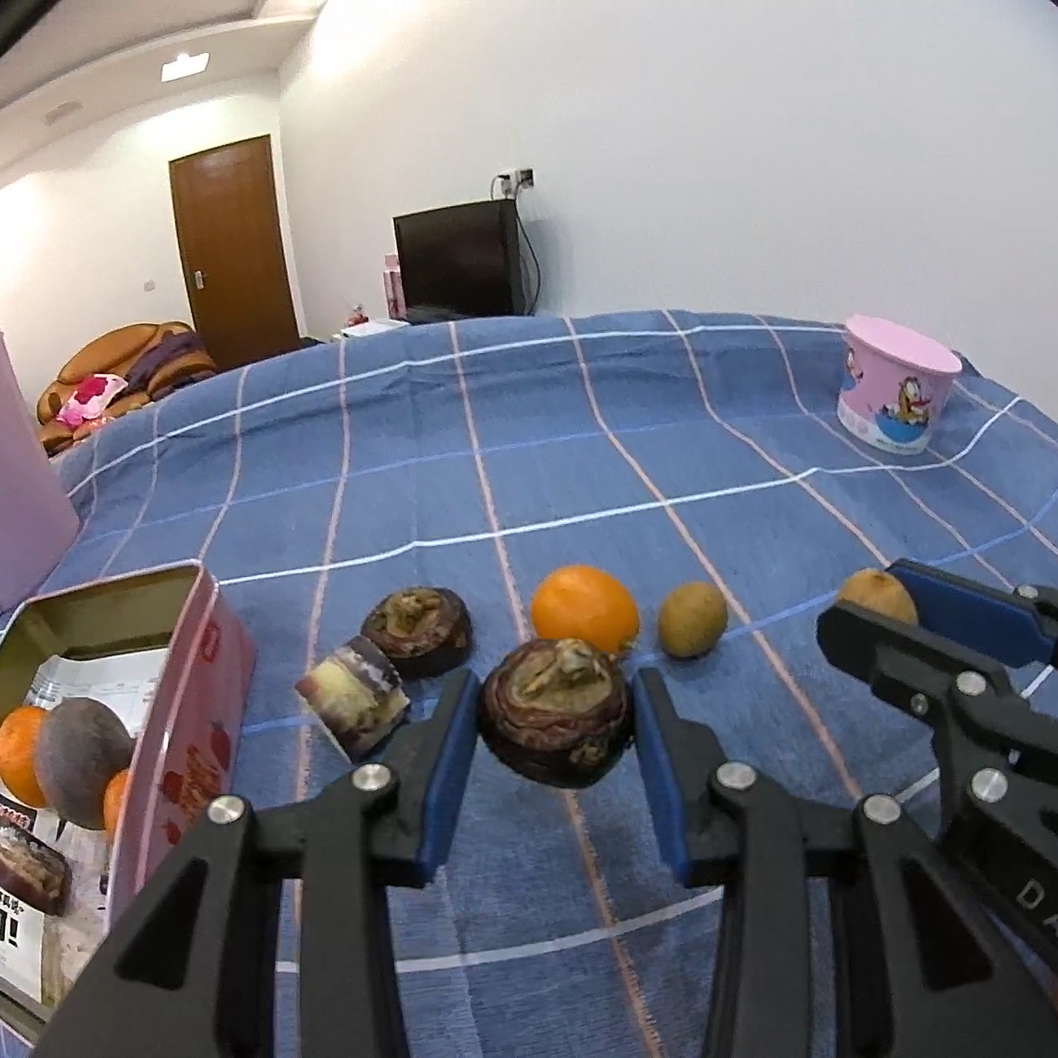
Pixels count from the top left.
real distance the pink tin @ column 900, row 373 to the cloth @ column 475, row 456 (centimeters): 30.5
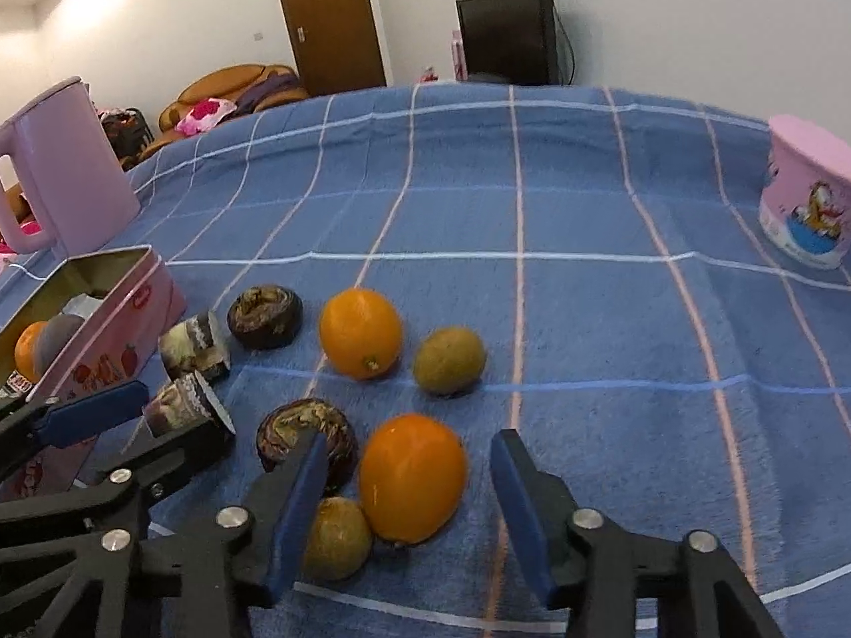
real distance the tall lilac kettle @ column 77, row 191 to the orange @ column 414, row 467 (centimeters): 49.4
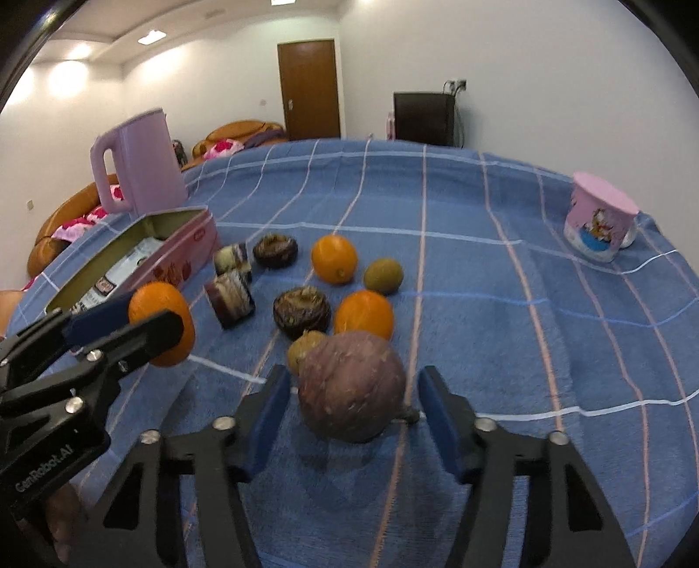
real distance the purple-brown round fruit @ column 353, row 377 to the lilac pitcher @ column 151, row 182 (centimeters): 52.1
